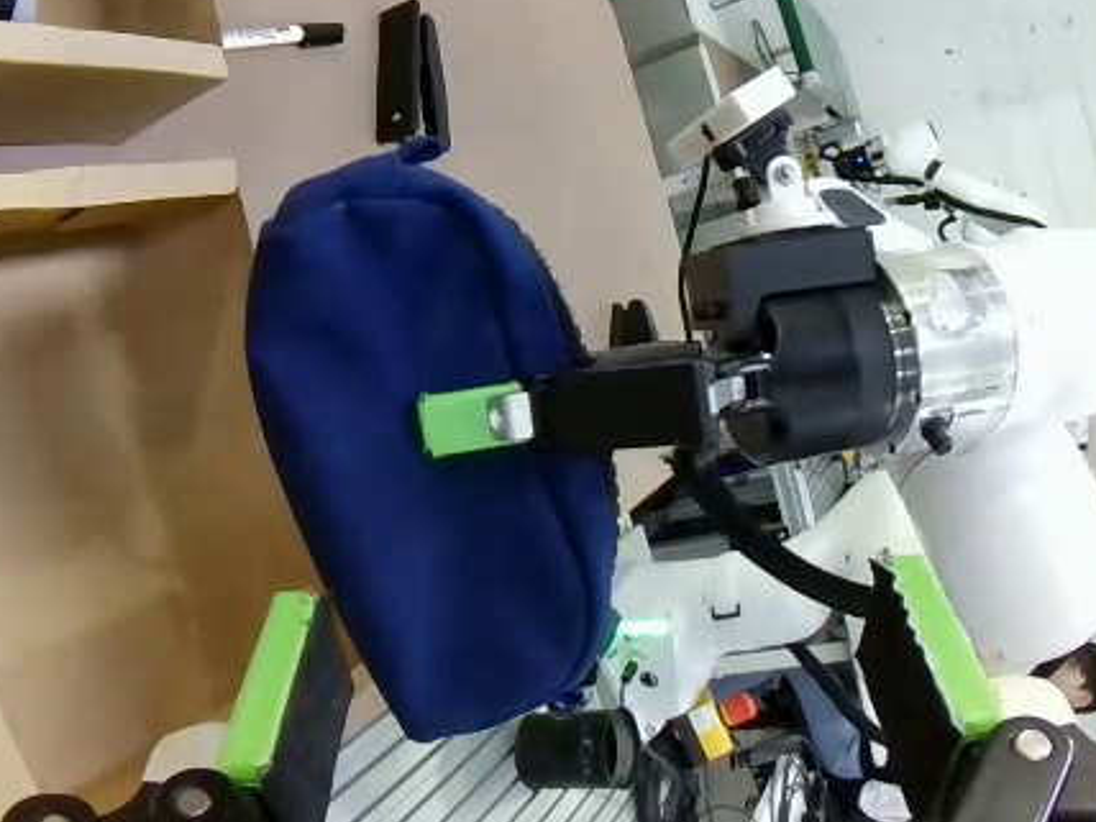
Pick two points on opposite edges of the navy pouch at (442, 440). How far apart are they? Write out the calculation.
Physical size ~ 20.6 cm
Opposite edges: (338, 169), (543, 702)
Apparent size = sqrt((543 - 338)**2 + (702 - 169)**2) = 571 px
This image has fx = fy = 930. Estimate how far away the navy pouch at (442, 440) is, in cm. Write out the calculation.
Depth = focal length * physical size / apparent size = 930 * 20.6 / 571 = 33.6 cm
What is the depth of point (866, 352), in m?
0.335
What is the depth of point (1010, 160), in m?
3.231
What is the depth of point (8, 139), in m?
0.370
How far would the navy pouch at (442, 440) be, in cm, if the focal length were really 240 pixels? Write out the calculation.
Depth = focal length * physical size / apparent size = 240 * 20.6 / 571 = 8.7 cm
